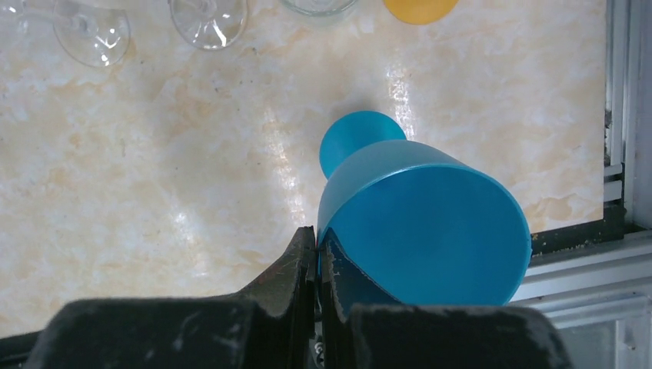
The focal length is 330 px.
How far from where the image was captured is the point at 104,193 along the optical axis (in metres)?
0.351

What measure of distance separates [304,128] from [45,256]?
333 millimetres

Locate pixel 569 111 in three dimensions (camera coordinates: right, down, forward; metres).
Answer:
(0.235, -0.073, 0.318)

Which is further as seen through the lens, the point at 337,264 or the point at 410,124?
the point at 410,124

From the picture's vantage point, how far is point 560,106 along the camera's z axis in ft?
1.038

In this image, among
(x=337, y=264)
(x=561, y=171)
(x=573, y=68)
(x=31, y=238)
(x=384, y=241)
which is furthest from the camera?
(x=31, y=238)

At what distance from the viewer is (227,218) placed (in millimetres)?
358

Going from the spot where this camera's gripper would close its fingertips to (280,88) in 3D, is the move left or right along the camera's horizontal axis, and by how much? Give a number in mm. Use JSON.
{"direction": "left", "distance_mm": 40}

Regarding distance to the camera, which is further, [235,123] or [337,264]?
[235,123]

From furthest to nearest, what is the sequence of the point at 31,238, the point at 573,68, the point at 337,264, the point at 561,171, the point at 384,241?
the point at 31,238
the point at 561,171
the point at 573,68
the point at 384,241
the point at 337,264

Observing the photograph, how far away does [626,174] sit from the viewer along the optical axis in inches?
13.96

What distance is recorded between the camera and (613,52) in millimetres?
304

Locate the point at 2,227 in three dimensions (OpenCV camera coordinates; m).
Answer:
(-0.360, 0.045, 0.366)

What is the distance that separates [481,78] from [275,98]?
0.641ft

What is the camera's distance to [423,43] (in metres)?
0.302

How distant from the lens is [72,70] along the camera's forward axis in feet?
1.029

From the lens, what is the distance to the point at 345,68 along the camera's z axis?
31.0 centimetres

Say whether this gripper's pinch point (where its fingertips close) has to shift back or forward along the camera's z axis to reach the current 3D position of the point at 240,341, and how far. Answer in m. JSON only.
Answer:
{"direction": "back", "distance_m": 0.117}

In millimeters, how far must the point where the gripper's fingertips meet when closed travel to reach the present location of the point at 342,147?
126

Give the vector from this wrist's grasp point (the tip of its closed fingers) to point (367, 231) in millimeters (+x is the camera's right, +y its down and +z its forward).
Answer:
(27, 4, 35)

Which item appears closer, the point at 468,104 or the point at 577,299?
the point at 468,104

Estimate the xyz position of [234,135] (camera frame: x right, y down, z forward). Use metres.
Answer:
(-0.092, -0.051, 0.330)

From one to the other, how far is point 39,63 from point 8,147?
9.8 centimetres

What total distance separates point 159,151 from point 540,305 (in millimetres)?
455

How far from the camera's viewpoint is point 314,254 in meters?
0.111

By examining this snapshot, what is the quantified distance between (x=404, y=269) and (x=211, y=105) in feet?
0.806

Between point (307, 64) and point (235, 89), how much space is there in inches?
2.87
